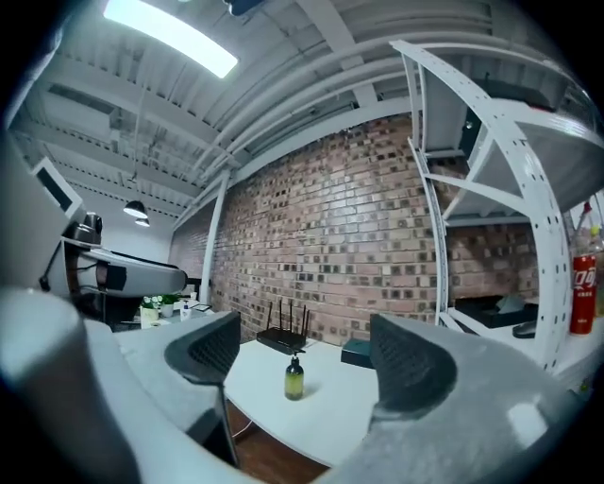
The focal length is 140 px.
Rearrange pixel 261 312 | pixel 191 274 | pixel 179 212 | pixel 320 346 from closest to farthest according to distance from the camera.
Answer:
pixel 320 346, pixel 261 312, pixel 191 274, pixel 179 212

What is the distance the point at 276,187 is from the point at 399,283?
125.2 centimetres

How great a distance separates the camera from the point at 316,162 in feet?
3.586

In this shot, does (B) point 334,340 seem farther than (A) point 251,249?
No

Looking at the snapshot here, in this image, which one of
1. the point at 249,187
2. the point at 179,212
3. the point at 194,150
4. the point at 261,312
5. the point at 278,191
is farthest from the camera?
the point at 179,212

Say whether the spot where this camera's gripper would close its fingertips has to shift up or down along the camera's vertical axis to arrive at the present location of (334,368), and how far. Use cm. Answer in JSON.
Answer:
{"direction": "down", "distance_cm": 49.0}

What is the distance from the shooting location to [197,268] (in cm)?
212.0

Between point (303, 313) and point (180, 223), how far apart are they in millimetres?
5263

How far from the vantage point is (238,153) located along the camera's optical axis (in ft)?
5.990

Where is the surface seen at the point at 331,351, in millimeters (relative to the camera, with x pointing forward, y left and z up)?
(649, -158, -574)

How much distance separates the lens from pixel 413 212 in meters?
0.635

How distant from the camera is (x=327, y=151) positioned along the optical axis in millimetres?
1051

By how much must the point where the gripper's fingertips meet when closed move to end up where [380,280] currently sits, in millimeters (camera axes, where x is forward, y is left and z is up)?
(562, -412, -136)

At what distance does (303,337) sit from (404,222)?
0.837 meters

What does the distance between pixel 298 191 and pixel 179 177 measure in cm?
321.1

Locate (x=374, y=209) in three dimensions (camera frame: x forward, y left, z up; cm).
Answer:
(76.4, -41.8, 19.8)

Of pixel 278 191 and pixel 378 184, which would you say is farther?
pixel 278 191

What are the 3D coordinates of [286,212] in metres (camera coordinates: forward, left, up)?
(1.159, 0.129, 0.260)

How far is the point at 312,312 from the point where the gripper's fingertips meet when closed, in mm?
828

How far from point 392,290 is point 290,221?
0.834m

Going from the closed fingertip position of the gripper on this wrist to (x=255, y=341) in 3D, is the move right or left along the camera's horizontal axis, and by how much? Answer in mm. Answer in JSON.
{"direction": "left", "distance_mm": 258}

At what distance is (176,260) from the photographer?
10.898 feet

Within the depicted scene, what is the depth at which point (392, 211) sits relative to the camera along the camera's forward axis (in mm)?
703

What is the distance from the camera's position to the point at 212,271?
5.684ft

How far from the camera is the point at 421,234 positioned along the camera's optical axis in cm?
59.7

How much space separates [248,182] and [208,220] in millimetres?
1213
